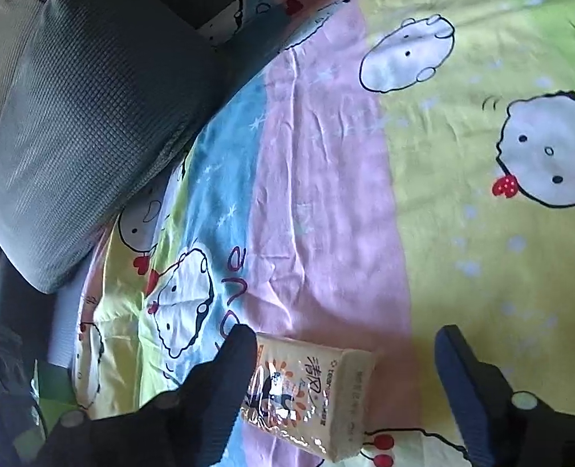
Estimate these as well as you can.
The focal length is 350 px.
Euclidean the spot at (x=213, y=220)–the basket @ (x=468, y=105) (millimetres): not in this picture
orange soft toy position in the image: orange soft toy not visible
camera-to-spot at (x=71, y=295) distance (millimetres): 634
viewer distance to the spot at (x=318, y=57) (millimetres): 289
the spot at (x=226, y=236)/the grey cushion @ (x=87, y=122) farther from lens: grey cushion @ (x=87, y=122)
